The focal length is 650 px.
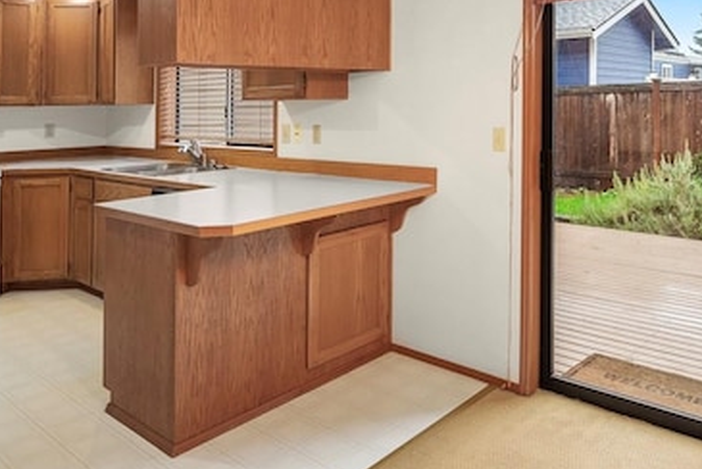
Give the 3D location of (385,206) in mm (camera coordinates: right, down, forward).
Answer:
(192, -153, 3424)

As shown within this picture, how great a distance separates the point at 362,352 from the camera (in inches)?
135

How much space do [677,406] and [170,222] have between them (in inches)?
85.3

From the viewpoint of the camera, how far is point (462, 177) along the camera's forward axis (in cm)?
315

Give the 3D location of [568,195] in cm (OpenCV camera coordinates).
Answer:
(100, -18, 288)

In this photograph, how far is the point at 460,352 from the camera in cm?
325

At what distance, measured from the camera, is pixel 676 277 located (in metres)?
2.62

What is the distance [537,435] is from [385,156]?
1618 millimetres

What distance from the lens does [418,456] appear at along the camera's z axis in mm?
2500

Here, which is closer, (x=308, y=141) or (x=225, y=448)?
(x=225, y=448)

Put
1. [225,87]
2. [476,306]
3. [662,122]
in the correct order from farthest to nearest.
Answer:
[225,87] → [476,306] → [662,122]

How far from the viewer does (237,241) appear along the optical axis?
2.73m

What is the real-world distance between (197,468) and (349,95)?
2081 millimetres

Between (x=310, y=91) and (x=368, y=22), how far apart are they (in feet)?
1.63

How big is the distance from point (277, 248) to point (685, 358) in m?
1.83

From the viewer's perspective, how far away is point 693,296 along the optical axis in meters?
2.59

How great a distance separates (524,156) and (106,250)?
1861 mm

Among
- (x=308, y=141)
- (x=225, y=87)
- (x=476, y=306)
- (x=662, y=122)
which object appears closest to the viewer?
(x=662, y=122)

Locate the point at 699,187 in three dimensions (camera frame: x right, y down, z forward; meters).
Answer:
(1.40, -0.19, 2.47)

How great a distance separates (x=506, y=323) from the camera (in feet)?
9.98

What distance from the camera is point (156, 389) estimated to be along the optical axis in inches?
104

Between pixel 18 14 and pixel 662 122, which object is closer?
pixel 662 122
